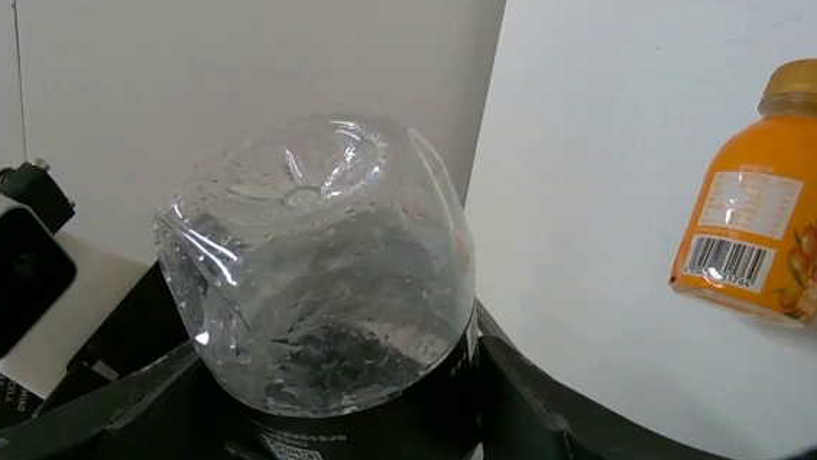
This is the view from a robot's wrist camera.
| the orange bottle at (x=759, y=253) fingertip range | 18.3 centimeters. |
